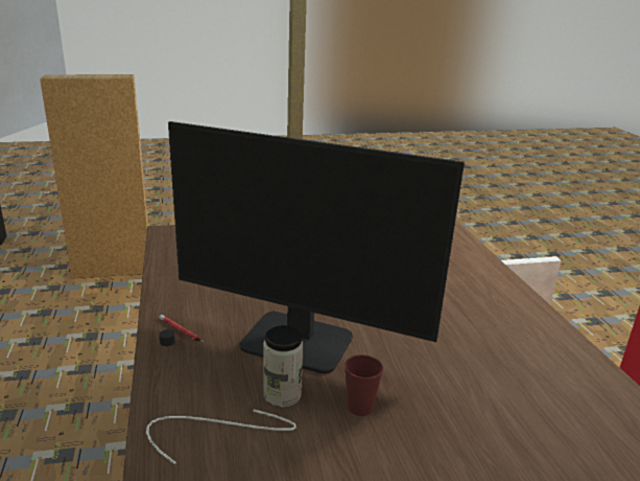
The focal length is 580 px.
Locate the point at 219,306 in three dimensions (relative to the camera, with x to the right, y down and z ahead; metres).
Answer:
(-0.246, 0.163, 1.420)

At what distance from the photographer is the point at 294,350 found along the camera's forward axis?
1.06m

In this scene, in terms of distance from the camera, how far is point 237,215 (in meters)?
1.22

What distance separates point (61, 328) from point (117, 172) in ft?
2.52

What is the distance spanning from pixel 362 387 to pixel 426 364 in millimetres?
245

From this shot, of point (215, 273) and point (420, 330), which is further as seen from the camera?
point (215, 273)

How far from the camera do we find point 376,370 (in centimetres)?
110.0

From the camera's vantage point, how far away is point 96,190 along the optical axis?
2765mm

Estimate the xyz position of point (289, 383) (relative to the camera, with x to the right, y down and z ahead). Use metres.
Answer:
(-0.056, 0.265, 1.079)

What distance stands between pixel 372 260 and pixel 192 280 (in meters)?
0.44

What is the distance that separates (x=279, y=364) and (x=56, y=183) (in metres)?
2.08

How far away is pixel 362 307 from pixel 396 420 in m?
0.23

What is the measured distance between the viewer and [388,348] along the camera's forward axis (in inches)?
51.00

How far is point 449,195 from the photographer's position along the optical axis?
1043 millimetres

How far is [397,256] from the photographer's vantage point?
1126 mm

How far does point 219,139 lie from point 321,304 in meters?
0.40

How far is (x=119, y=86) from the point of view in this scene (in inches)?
102.05

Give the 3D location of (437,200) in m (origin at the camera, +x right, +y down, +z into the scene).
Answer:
(0.212, -0.072, 1.054)

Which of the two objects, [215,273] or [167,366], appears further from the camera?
[215,273]

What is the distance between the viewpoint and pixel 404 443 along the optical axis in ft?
3.40
